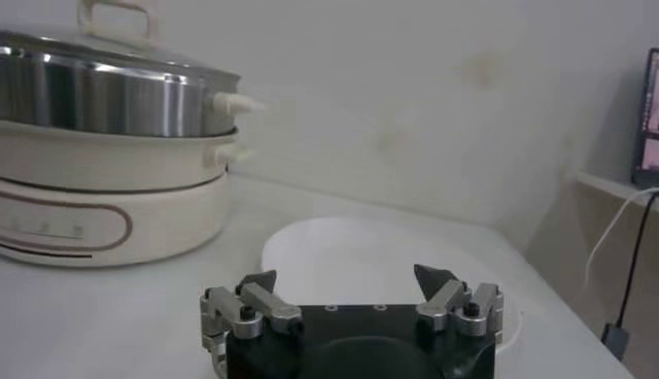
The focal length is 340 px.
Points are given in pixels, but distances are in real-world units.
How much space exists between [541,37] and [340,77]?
0.411 metres

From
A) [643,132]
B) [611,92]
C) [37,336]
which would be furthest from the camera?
[611,92]

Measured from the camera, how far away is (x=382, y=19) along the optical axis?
2.290 ft

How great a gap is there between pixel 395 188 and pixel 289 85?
330mm

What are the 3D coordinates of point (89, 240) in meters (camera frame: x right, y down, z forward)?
(-0.250, 0.046, 0.345)

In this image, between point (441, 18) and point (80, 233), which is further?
point (441, 18)

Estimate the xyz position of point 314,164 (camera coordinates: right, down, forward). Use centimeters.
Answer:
(-4.0, -7.2, 77.6)

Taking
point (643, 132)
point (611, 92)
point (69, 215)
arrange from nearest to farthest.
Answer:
point (69, 215), point (643, 132), point (611, 92)

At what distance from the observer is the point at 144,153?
342 millimetres

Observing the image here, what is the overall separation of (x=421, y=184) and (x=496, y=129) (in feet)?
0.642

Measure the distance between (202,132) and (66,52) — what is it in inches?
5.38

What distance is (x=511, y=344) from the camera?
36.1 centimetres

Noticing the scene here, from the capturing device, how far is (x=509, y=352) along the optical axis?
34.7 cm

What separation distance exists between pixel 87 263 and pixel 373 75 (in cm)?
60.4

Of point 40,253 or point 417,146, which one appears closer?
point 40,253

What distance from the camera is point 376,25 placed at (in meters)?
0.702

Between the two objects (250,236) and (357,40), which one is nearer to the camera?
(250,236)

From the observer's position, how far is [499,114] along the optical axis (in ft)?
2.340

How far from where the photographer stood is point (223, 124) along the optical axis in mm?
423

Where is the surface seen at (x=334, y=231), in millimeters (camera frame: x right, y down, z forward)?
(3, 55, 533)

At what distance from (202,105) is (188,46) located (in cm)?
47.8

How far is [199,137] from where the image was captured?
1.237 feet

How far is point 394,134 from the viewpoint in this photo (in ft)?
2.445
